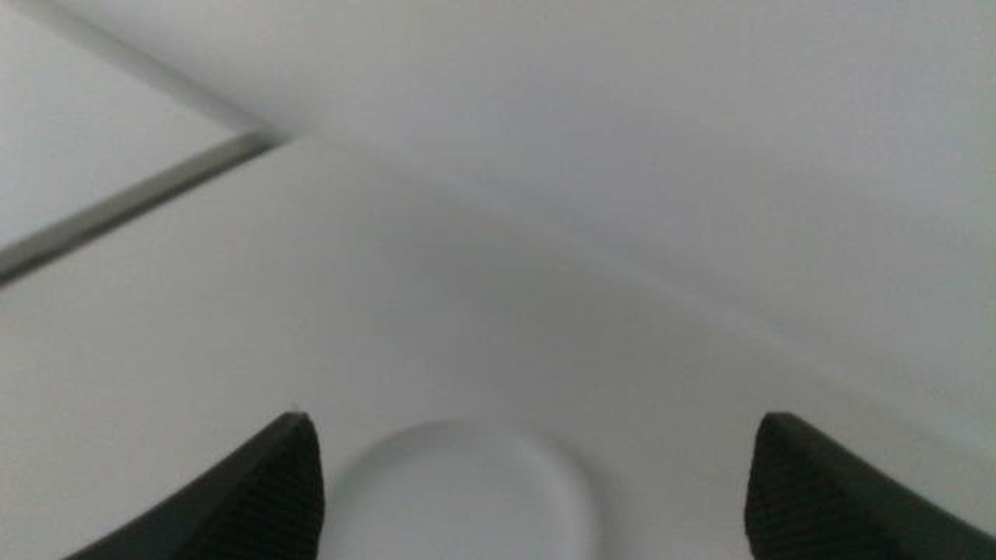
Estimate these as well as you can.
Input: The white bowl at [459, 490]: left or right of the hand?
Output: left
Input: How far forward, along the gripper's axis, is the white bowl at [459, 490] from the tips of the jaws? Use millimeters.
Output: 324 mm
